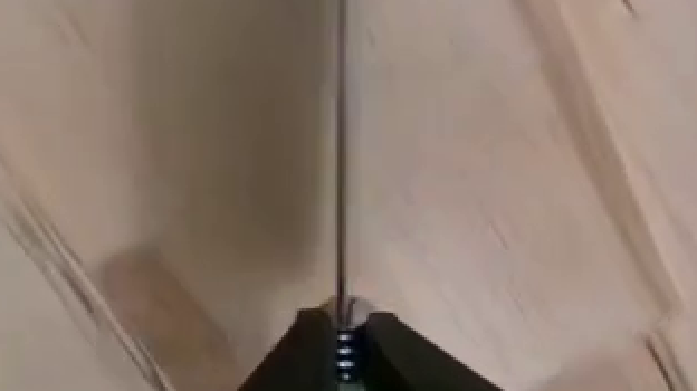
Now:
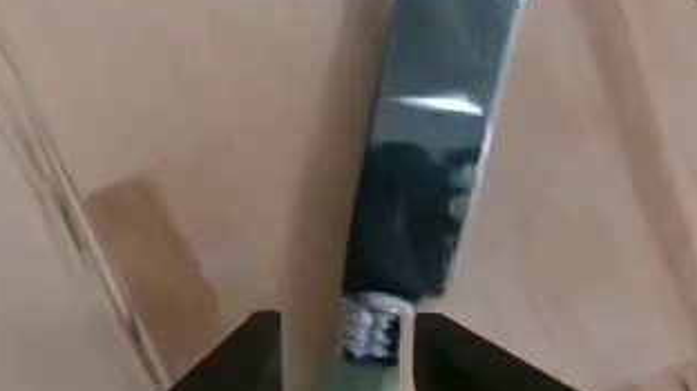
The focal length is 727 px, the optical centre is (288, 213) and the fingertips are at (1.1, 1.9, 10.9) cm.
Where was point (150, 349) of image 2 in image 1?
[170, 390]
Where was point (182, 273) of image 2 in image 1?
[190, 320]
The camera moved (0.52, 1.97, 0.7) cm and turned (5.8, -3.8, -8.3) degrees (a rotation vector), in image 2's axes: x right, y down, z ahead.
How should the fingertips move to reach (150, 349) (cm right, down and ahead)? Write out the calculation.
Same point in image 1: (170, 390)
Lens distortion: small
With the camera's turn undone = (170, 390) rotated by (-5.8, 3.8, 8.3) degrees = (186, 452)
Disparity in y = 452 - 349 = 103 px
Pixels from centre = 452 - 213 = 239 px
Depth = (focal length × move down - pixels from centre × move ahead) / disparity = (727 × 1.97 - 239 × 0.7) / 103 = (1432.19 - 167.3) / 103 = 1264.89 / 103 = 12.3 cm
Right of the camera = (x - centre x) × depth / focal length = (150 - 288) × 12.3 / 727 = -2.3 cm
Down from the camera = (y - centre y) × depth / focal length = (349 - 213) × 12.3 / 727 = 2.3 cm
From the fingertips = (right, down, depth) - fingertips = (-2.3, 2.3, 12.3) - (1.1, 1.9, 10.9) = (-3.4, 0.4, 1.4) cm
Between the fingers? maybe
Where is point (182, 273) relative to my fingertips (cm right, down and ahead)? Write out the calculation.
Same point in image 1: (190, 320)
Lens distortion: small
With the camera's turn undone = (190, 320) rotated by (-5.8, 3.8, 8.3) degrees = (217, 383)
Disparity in y = 383 - 273 = 110 px
Pixels from centre = 383 - 213 = 170 px
Depth = (focal length × move down - pixels from centre × move ahead) / disparity = (727 × 1.97 - 170 × 0.7) / 110 = (1432.19 - 119) / 110 = 1313.19 / 110 = 11.9 cm
Right of the camera = (x - centre x) × depth / focal length = (182 - 288) × 11.9 / 727 = -1.7 cm
Down from the camera = (y - centre y) × depth / focal length = (273 - 213) × 11.9 / 727 = 1.0 cm
From the fingertips = (right, down, depth) - fingertips = (-1.7, 1.0, 11.9) - (1.1, 1.9, 10.9) = (-2.8, -0.9, 1.0) cm
Between the fingers? maybe
